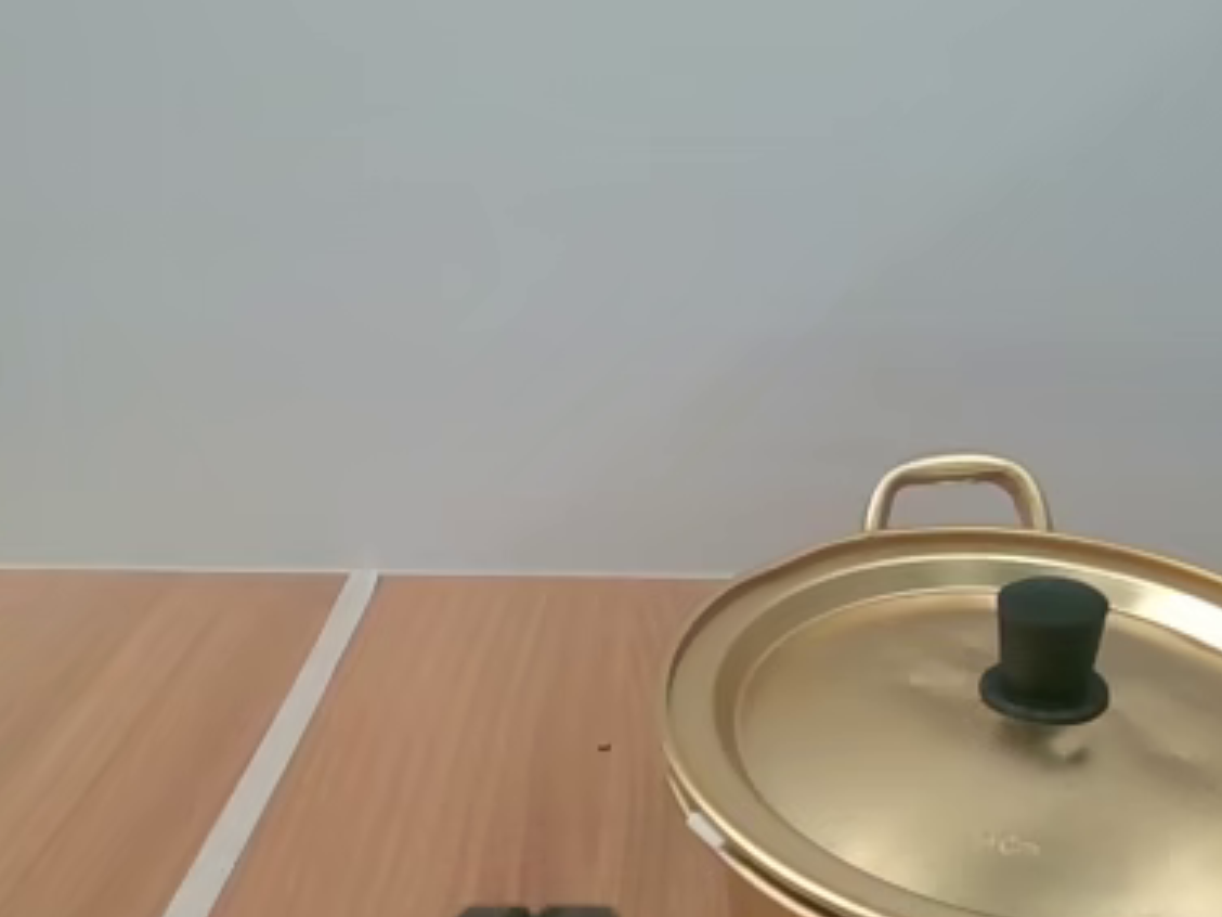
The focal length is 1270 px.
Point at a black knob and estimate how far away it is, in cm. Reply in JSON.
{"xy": [1044, 677], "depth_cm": 26.9}
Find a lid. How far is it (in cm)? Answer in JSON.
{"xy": [1174, 759], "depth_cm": 26.2}
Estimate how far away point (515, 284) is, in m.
0.444
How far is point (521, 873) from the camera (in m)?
0.345
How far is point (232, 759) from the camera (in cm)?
39.0
